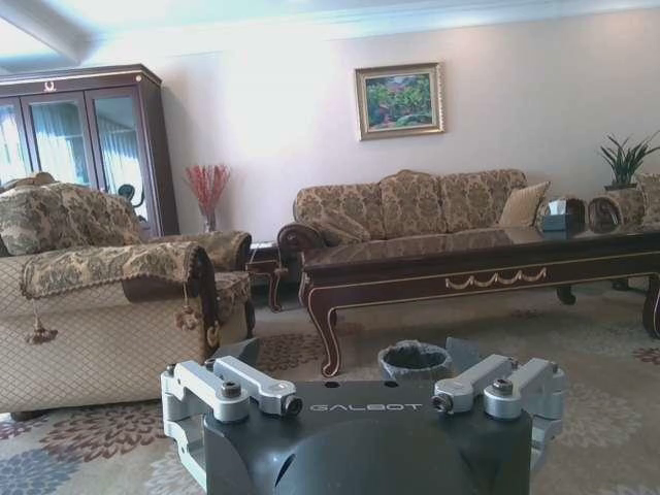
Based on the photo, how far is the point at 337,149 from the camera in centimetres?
377.9

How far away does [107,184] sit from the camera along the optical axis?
3374mm

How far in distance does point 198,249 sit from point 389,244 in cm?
102.2

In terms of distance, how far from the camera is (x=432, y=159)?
3805 millimetres

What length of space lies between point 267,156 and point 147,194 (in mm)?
1096

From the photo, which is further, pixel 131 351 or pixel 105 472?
pixel 131 351

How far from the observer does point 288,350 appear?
7.248 feet

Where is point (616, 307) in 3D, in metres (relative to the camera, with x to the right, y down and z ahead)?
(1.657, 0.314, 2.356)

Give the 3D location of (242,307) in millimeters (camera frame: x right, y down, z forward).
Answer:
(-514, 310, 2346)

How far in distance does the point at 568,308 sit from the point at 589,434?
1.418m

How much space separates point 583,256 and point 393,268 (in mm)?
842

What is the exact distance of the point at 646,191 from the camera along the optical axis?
8.499 feet

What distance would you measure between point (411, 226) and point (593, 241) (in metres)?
1.827

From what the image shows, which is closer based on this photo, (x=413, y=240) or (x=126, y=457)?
(x=126, y=457)

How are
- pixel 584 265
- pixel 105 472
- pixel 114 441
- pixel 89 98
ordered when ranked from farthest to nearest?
pixel 89 98 > pixel 584 265 > pixel 114 441 > pixel 105 472

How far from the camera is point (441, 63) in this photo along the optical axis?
371.7 centimetres

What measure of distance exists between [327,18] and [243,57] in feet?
2.744

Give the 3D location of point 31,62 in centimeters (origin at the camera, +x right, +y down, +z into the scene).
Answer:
(-263.6, -168.2, 353.2)

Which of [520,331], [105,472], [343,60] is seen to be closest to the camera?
[105,472]

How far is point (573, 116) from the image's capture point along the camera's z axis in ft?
12.421

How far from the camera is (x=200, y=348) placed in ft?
5.297

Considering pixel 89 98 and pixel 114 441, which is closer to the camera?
pixel 114 441

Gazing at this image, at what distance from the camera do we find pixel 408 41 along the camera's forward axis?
12.132ft
